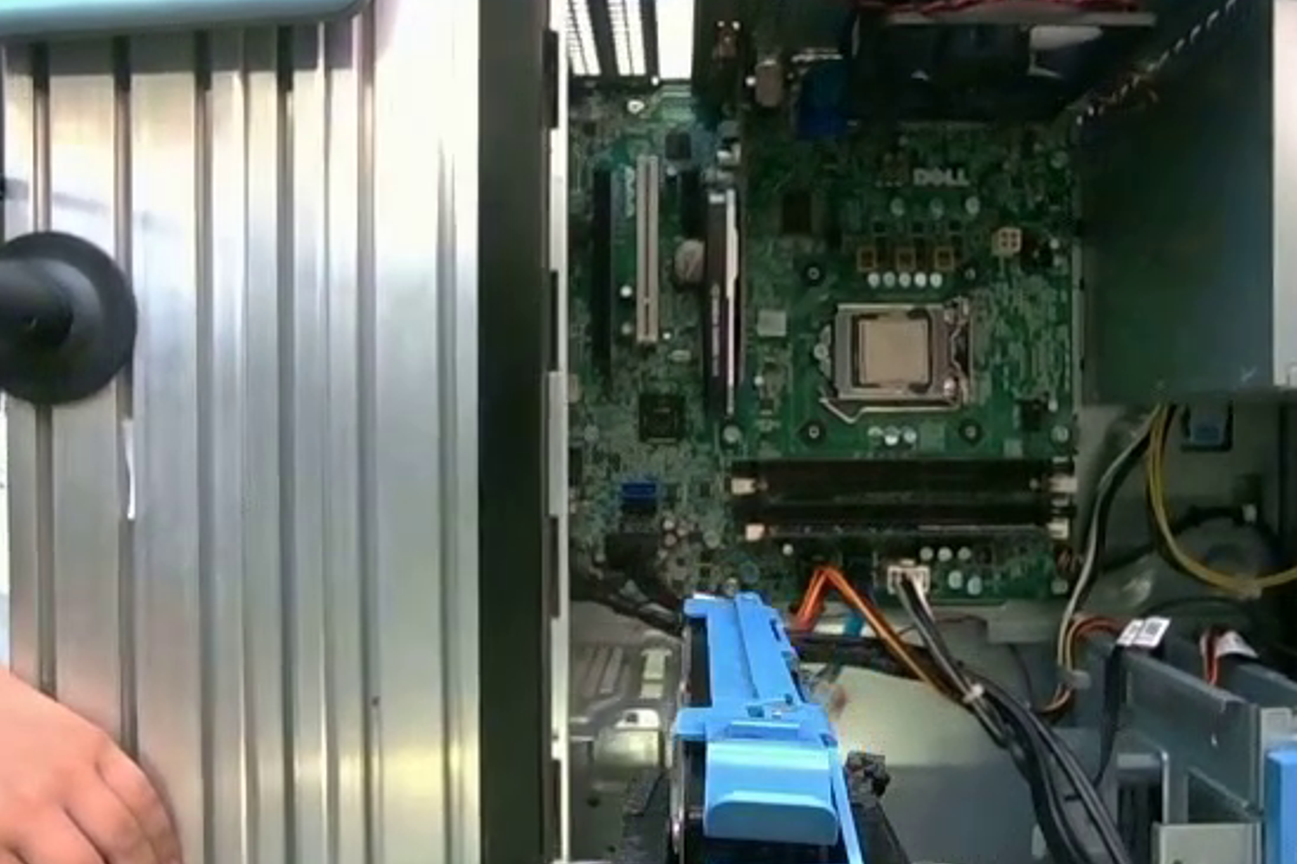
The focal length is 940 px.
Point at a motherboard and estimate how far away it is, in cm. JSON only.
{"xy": [824, 325], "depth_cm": 44.2}
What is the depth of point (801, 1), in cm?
34.7
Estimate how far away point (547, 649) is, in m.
0.288
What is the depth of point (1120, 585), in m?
0.451
